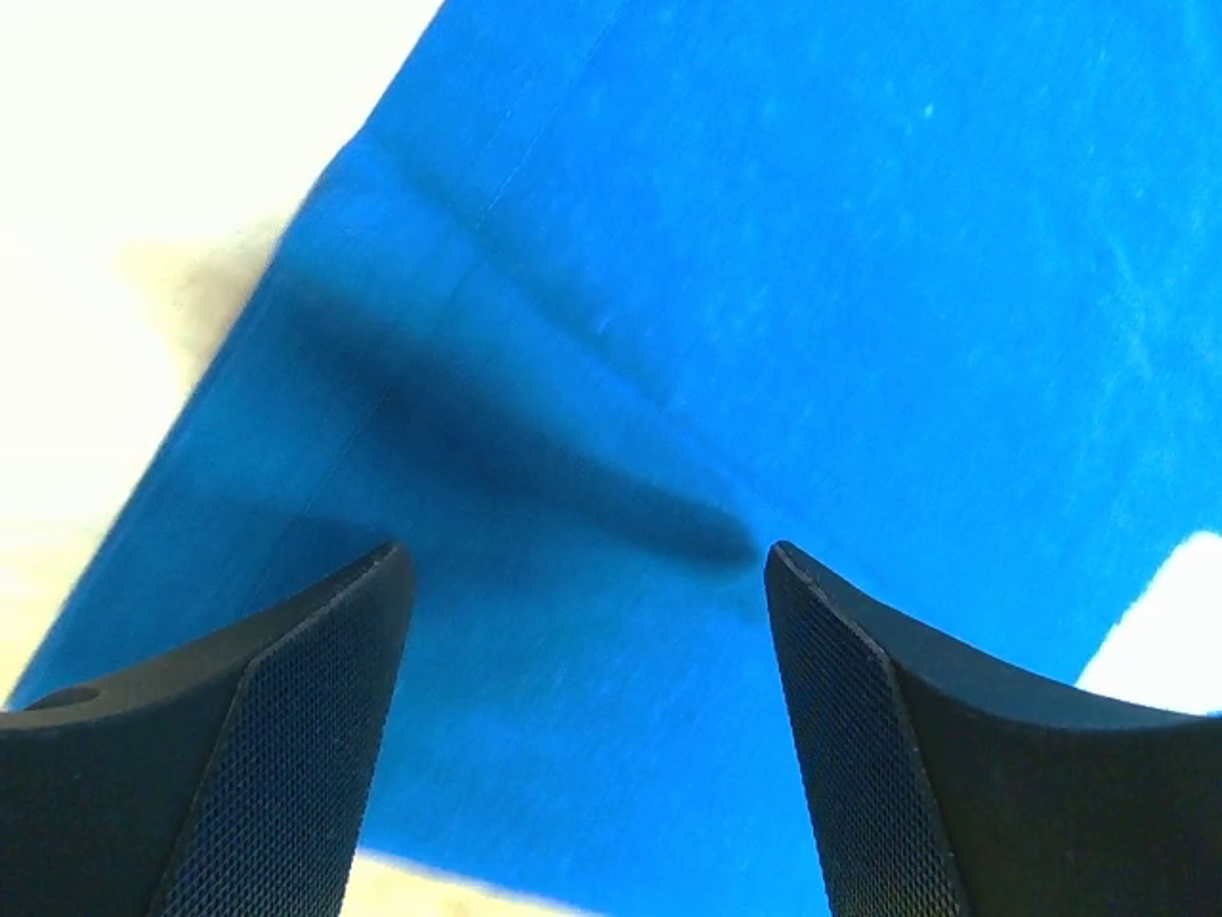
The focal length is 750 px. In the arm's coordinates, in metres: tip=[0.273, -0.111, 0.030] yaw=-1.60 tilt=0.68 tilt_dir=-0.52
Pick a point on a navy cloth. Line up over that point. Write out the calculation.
Navy cloth: pixel (655, 291)
Spot straight below the gripper: (560, 533)
Gap right in the picture ≈ 0.022 m
Gap up in the picture ≈ 0.051 m
Picture right, in the arm's axes = (cos(yaw), sin(yaw)) = (cos(-1.60), sin(-1.60)) = (-0.029, -1.000)
Picture up, in the arm's axes = (-sin(yaw), cos(yaw)) = (1.000, -0.029)
Move = gap right · picture right + gap up · picture up = 0.022 · (-0.029, -1.000) + 0.051 · (1.000, -0.029) = (0.050, -0.023) m
Goal = tip + move = (0.273, -0.111) + (0.050, -0.023) = (0.323, -0.134) m
Distance to move = √(0.050² + (-0.023)²) = 0.055 m
Lined up to begin with (within 0.02 m)? 0.055 ≥ 0.02, so no
